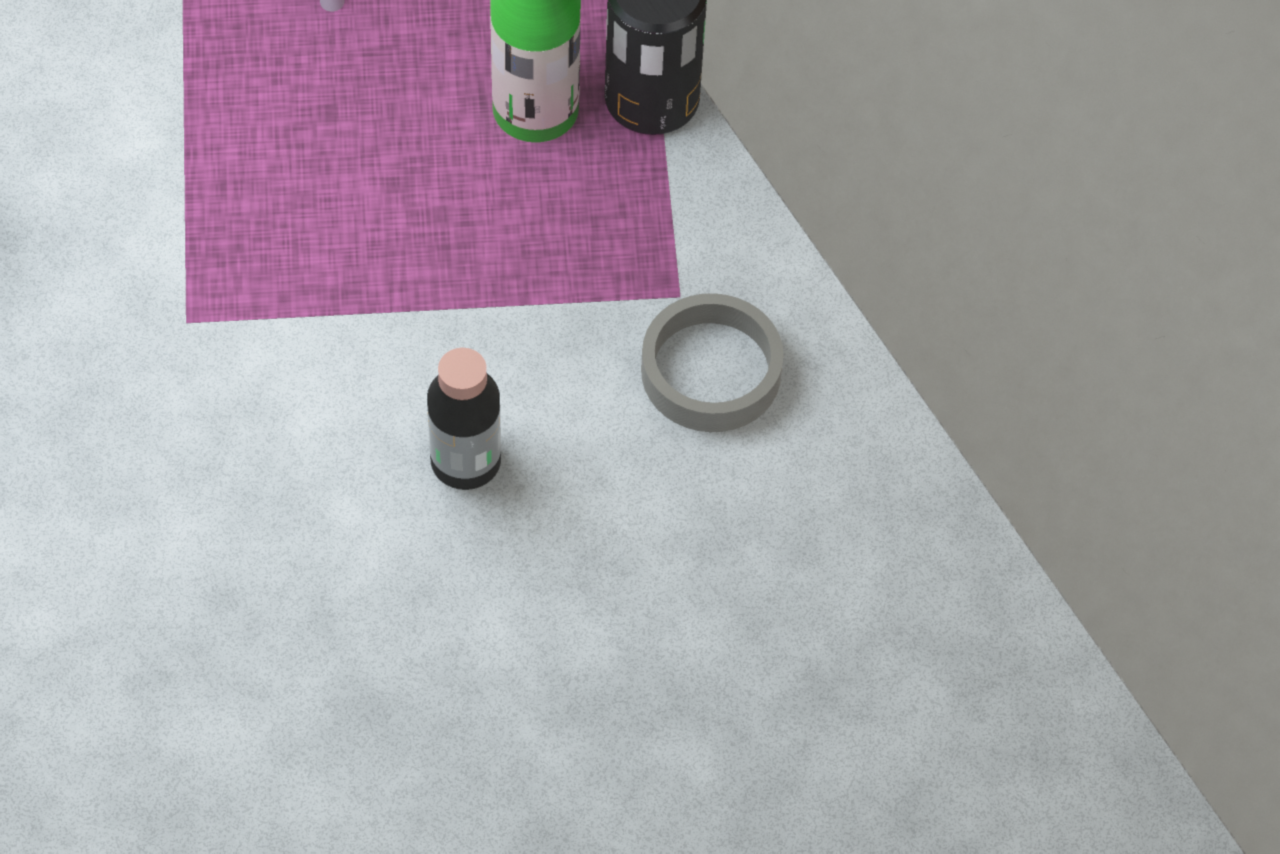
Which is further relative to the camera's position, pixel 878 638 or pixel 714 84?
pixel 714 84

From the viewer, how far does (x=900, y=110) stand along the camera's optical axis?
3.040m

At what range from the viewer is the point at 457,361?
2.013 metres

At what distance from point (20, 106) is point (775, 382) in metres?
0.563

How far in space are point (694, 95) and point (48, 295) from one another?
0.456 meters

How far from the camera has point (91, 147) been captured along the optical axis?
2224 millimetres

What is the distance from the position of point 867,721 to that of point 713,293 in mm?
314

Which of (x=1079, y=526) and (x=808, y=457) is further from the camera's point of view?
(x=1079, y=526)

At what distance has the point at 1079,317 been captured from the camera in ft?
9.605

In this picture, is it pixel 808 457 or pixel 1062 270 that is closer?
pixel 808 457

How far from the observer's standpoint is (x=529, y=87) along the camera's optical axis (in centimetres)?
218.2

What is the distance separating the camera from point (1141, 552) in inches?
110.47

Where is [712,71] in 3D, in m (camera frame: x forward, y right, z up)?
(3.057, 0.068, 0.334)

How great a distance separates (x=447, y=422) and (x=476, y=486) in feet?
0.259

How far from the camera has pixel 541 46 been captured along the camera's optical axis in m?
2.144

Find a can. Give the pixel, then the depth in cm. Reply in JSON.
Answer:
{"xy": [654, 63], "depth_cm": 216.7}

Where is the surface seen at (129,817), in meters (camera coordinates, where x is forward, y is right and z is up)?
(1.972, -0.309, -0.236)

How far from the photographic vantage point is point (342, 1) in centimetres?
228.6
